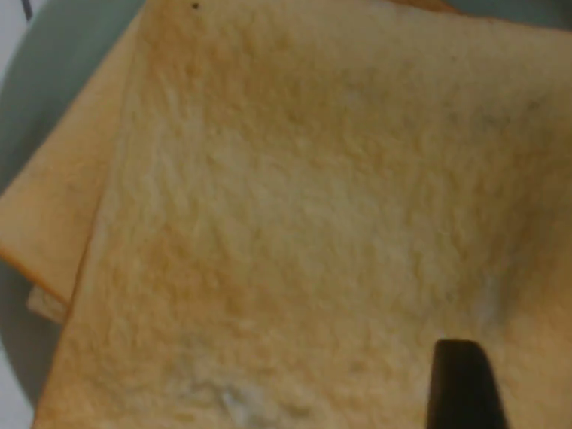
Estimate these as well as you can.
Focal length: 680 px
sensor-to-surface at <168, 56> distance (cm):
15.4
depth at the top slice @ <336, 206> (cm):
14.7
range to the surface at <192, 230> (cm):
15.0
the surface at <115, 268> distance to camera (cm):
15.2
depth to the surface at <390, 142> (cm):
14.6
line length the surface at <390, 142> to the top slice @ <336, 206> (cm):
1.8
